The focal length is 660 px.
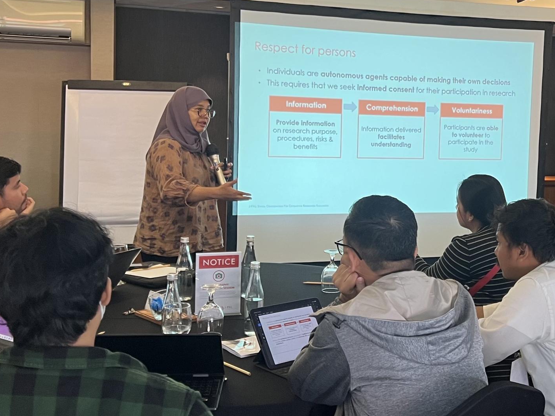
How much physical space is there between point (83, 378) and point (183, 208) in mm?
2248

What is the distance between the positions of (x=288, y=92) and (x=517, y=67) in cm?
186

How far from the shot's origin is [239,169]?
4753 mm

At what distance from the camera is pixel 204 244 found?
329cm

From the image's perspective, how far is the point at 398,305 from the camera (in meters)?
1.41

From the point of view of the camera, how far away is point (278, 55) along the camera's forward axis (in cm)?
479

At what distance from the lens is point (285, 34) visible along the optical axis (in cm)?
479

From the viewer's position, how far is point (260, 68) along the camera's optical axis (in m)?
4.76

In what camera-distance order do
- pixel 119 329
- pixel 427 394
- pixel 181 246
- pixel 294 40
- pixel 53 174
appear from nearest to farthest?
pixel 427 394
pixel 119 329
pixel 181 246
pixel 294 40
pixel 53 174

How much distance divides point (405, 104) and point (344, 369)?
396 centimetres

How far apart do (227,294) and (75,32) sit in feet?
12.7

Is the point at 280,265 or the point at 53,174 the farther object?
the point at 53,174

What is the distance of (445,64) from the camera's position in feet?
16.7

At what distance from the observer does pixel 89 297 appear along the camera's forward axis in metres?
1.07

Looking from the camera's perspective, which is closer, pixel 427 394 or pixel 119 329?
pixel 427 394

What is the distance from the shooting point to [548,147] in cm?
677

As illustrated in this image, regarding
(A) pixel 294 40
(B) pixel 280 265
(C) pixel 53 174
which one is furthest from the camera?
(C) pixel 53 174

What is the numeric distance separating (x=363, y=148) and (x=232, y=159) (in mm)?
1049

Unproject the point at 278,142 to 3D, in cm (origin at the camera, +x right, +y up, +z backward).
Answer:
(1, 48, -483)

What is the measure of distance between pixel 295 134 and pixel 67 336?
12.8ft

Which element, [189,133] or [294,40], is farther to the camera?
[294,40]

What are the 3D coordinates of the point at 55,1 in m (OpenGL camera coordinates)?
(-1.74, 1.62, -5.28)

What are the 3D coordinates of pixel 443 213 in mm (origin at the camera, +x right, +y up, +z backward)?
(1314, -44, -5194)
